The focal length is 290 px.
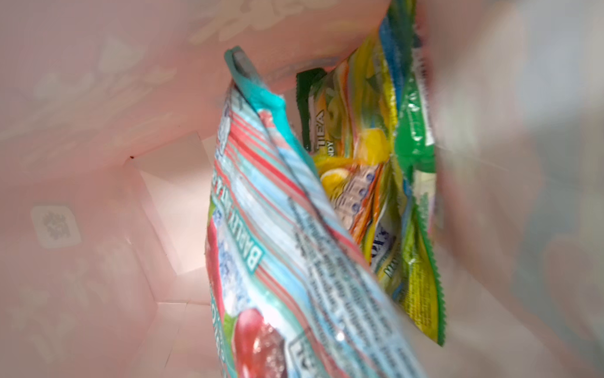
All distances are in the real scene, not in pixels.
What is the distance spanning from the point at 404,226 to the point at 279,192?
5.51 inches

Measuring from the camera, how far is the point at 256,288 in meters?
0.072

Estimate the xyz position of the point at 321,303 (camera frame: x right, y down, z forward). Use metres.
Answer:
(0.004, 0.025, 0.066)

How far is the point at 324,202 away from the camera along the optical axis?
0.237 feet

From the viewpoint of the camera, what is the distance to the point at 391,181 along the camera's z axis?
19.7 cm

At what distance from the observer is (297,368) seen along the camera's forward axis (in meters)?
0.062

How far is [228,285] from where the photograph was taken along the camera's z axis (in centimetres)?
7.6

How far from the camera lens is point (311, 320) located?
65mm

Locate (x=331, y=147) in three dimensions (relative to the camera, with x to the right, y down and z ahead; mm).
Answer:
(20, -27, 227)

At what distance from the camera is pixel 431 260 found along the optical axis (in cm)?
18.8

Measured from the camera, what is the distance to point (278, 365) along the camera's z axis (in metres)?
0.064

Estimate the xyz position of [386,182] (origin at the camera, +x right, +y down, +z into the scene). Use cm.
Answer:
(5.3, -0.2, 19.8)

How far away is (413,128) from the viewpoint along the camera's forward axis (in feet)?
0.582
